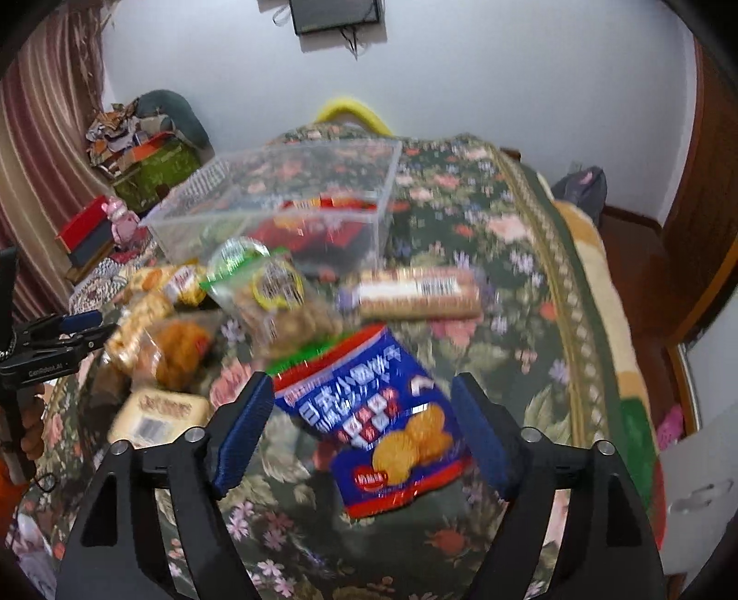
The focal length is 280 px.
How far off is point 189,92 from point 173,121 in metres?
0.210

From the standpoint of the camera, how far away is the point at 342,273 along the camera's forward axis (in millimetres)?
250

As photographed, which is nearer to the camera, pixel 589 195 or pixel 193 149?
pixel 589 195

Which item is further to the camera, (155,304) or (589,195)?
(589,195)

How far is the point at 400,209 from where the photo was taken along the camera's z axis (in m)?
0.320

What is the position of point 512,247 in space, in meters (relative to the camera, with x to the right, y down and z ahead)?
(0.154, -0.059, 0.256)

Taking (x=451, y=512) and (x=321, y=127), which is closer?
(x=451, y=512)

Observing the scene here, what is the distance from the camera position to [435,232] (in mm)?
283

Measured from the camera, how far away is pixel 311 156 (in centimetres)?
31.2

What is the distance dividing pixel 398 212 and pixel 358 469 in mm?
272

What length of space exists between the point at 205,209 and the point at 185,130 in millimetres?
1513

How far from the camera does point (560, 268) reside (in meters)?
0.230

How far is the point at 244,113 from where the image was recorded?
1230 millimetres

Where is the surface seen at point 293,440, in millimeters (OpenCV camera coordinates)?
(-43, 85, 163)

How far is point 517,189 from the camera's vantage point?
346 mm

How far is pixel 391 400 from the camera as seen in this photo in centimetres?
14.0

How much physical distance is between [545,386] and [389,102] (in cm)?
142.1

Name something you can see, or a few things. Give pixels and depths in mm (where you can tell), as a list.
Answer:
- red packet [318,226]: 209 mm
- biscuit roll [415,291]: 207 mm
- blue biscuit bag [374,429]: 130 mm
- clear nut bag [272,291]
- clear plastic bin [277,194]
